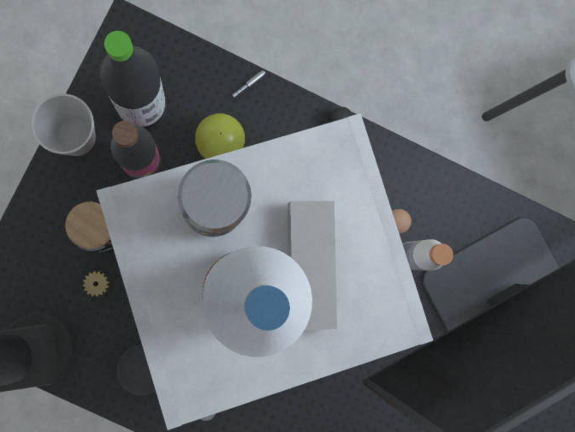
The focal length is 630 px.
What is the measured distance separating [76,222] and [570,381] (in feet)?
2.02

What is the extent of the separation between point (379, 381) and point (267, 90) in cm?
48.7

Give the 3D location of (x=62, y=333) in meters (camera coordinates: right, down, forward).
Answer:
(-0.336, 0.174, 0.927)

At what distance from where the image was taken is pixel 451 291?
3.406 feet

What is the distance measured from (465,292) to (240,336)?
65.5 cm

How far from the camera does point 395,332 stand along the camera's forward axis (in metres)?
0.76

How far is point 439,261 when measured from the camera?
0.90m

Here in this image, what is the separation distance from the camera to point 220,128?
0.95 meters

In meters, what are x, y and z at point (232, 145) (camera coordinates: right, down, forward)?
(-0.084, -0.107, 0.952)

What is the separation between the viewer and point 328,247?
724mm

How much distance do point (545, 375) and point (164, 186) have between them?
453 mm

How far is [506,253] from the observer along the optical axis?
1.06 metres

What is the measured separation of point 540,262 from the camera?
3.485 ft

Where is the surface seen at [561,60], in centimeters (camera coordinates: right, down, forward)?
(82.2, -46.7, 193.7)

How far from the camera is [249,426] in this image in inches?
38.93

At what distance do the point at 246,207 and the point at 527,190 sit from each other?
1.47 meters

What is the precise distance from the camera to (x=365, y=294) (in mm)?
753

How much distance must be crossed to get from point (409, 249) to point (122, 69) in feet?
1.64
